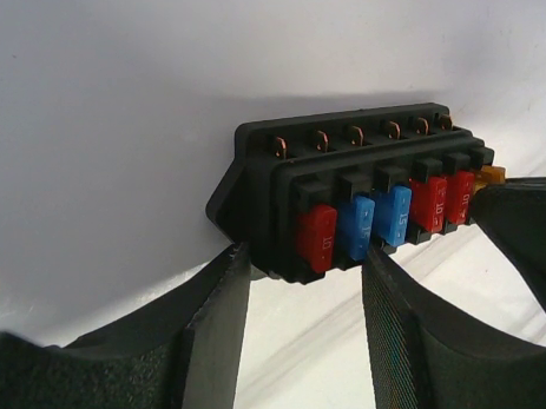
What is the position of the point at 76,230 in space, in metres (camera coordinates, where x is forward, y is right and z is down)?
(0.129, -0.053, 0.007)

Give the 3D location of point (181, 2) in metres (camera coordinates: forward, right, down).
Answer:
(0.121, -0.024, -0.053)

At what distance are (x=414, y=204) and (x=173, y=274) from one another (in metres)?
0.083

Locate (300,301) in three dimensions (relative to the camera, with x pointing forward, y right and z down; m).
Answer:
(0.187, 0.011, 0.039)

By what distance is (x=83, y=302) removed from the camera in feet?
0.450

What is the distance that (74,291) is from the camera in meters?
0.135

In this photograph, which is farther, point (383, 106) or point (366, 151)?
point (383, 106)

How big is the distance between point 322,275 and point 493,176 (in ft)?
0.256

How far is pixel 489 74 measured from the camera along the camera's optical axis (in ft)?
0.663

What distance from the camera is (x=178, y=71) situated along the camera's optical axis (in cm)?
12.8

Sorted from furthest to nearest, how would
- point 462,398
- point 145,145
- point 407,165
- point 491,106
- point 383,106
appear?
1. point 491,106
2. point 383,106
3. point 407,165
4. point 145,145
5. point 462,398

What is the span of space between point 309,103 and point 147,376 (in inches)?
4.35

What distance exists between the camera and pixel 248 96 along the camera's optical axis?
142mm

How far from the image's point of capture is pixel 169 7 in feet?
0.395

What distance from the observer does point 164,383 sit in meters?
0.071

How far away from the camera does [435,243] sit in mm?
225

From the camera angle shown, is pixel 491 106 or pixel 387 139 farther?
pixel 491 106

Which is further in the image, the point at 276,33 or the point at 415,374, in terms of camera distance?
the point at 276,33

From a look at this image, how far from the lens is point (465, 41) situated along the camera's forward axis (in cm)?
18.5

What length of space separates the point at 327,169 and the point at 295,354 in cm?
9.6

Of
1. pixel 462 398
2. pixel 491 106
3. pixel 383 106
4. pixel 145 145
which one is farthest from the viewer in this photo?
pixel 491 106

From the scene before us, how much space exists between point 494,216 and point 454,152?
0.026 meters

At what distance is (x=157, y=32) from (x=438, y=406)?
0.107 meters
